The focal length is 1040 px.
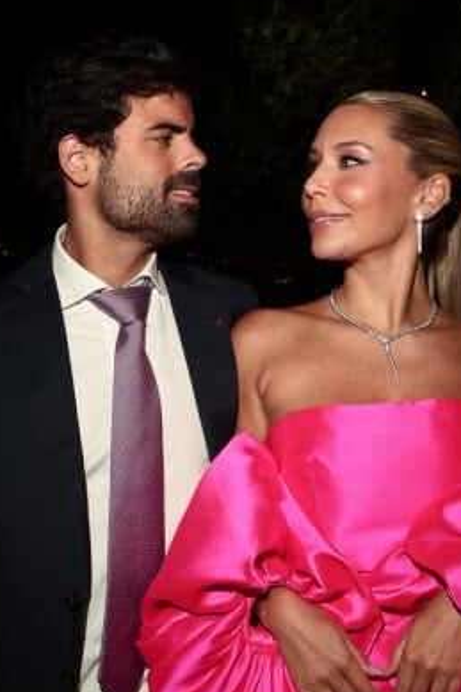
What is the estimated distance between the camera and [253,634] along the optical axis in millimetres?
1820

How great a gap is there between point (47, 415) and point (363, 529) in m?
0.59

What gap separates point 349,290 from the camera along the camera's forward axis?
6.68 feet

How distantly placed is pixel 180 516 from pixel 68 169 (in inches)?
28.1

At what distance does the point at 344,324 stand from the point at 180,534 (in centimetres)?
52

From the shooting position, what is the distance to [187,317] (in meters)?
2.05

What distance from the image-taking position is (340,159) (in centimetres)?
194

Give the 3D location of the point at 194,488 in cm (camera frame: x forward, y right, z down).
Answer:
(195, -6, 26)

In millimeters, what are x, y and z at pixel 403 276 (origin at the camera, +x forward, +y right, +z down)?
(2022, 337, -135)

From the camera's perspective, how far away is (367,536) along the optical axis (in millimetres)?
1835

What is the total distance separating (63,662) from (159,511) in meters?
0.30

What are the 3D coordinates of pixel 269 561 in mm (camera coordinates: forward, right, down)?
(1773, 66, 360)

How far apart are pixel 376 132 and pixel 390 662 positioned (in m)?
0.94

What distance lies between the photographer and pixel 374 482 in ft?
6.02

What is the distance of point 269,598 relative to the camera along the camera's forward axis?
1.79 meters

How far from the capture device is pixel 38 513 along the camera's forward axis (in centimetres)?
184

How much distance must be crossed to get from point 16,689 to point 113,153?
997 mm

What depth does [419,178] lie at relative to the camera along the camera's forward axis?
199 centimetres
